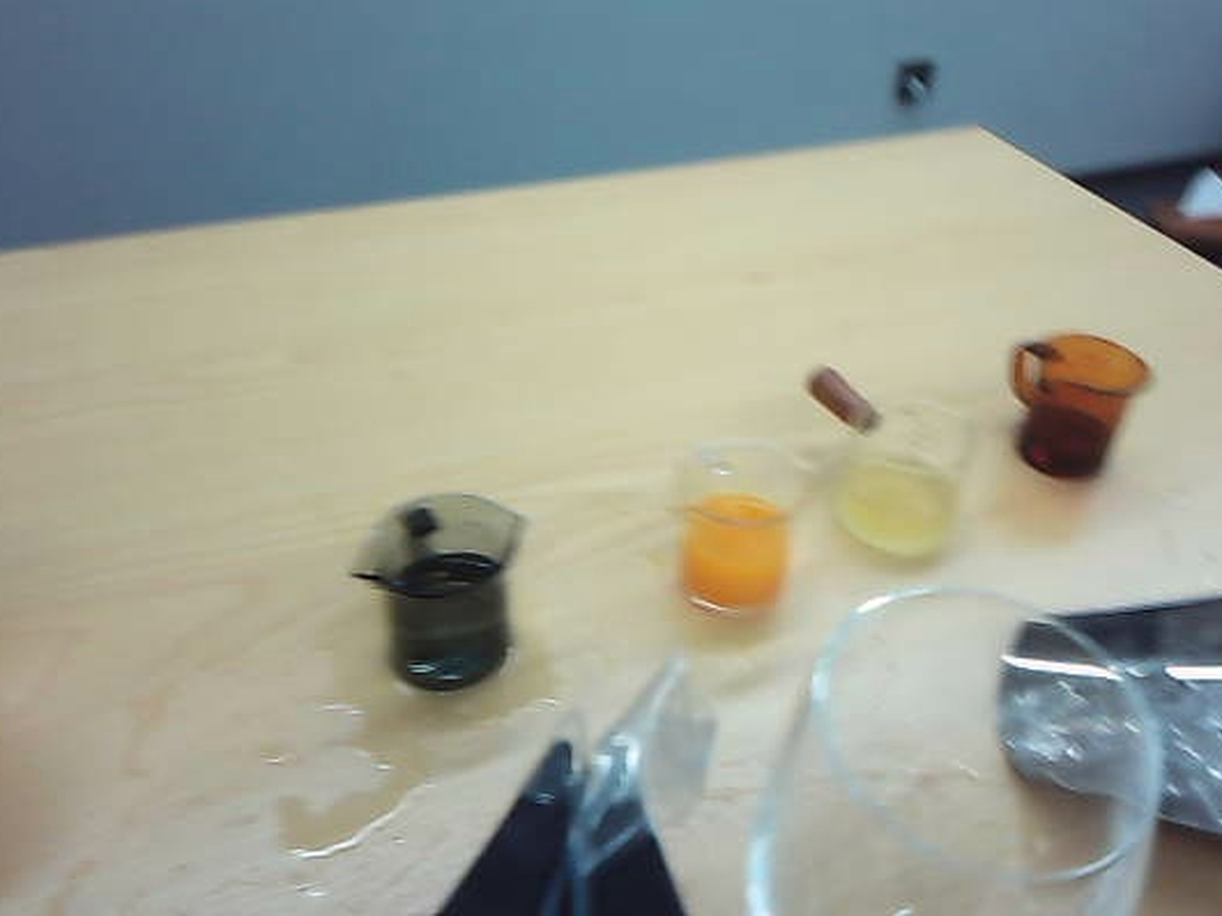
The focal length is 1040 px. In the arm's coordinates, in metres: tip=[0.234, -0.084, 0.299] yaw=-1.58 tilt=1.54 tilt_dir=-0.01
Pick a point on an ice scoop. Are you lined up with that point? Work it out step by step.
Ice scoop: pixel (1218, 721)
Going straight down, the gripper lands: below the image
Gap right in the image: about 0.210 m
Gap up in the image: about 0.216 m
Image right, in the arm's axes = (cos(yaw), sin(yaw)) = (cos(-1.58), sin(-1.58)) = (-0.009, -1.000)
Image up, in the arm's axes = (-sin(yaw), cos(yaw)) = (1.000, -0.009)
Move = gap right * image right + gap up * image up = 0.210 * (-0.009, -1.000) + 0.216 * (1.000, -0.009) = (0.214, -0.212) m
New position = tip + move = (0.234, -0.084) + (0.214, -0.212) = (0.448, -0.296) m
Length of the move = sqrt(0.214^2 + (-0.212)^2) = 0.301 m
Lined up (within 0.02 m)? 0.301 >= 0.02, so no
